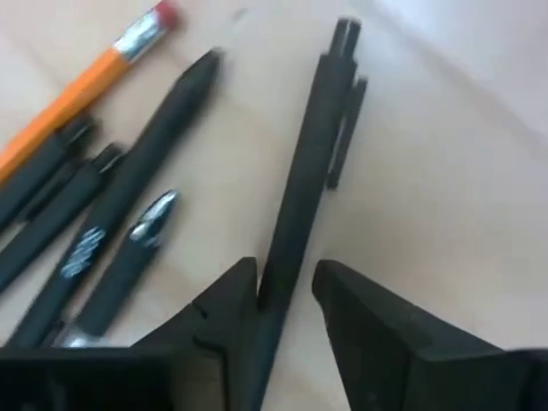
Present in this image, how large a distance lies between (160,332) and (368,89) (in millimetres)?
72

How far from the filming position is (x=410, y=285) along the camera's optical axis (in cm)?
9.8

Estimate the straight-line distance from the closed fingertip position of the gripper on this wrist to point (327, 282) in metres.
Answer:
0.015

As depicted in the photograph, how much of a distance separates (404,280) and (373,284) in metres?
0.016

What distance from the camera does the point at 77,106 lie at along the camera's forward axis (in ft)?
0.324

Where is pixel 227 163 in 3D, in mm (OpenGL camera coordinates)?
(-12, 11, -98)

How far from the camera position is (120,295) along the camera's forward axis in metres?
0.101

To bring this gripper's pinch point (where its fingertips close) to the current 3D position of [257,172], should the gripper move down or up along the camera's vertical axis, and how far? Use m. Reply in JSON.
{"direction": "up", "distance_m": 0.028}

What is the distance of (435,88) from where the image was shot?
0.298ft

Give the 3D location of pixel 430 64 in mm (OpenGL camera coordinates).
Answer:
(37, 34, -90)

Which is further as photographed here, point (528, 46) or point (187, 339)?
point (528, 46)

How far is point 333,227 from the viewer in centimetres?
9.8

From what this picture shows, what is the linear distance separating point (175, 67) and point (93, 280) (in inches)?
2.54

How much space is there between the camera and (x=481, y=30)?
3.47 inches

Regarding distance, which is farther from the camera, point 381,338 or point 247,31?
point 247,31

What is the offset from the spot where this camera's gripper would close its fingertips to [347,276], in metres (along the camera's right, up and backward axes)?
(0.013, 0.002, 0.018)

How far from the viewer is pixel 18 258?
0.102 metres

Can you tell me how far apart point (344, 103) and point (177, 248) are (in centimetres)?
5.8

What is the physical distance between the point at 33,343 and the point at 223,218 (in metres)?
0.066

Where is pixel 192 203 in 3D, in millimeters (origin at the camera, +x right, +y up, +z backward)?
(-22, 0, -100)

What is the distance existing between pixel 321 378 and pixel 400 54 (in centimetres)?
8.7

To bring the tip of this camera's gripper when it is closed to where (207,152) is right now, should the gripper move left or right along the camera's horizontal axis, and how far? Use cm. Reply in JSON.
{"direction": "left", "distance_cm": 2.3}

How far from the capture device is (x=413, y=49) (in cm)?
9.0

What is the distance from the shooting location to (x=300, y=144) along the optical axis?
0.092 meters

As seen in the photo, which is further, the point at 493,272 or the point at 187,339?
the point at 493,272
